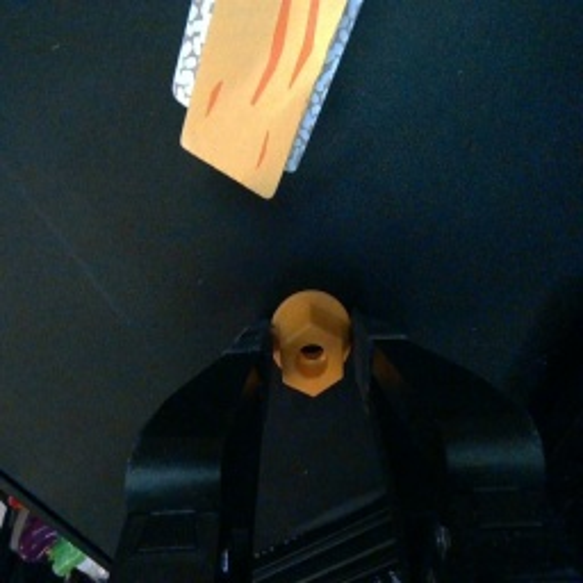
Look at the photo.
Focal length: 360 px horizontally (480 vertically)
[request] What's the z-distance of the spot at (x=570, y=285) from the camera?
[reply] Its depth is about 14.0 centimeters.
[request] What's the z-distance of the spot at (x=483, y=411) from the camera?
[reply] Its depth is about 7.6 centimeters.
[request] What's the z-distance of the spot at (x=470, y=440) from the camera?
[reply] Its depth is about 7.1 centimeters.
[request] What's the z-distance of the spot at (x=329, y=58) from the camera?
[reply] Its depth is about 9.3 centimeters.
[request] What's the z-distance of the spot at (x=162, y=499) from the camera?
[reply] Its depth is about 7.0 centimeters.
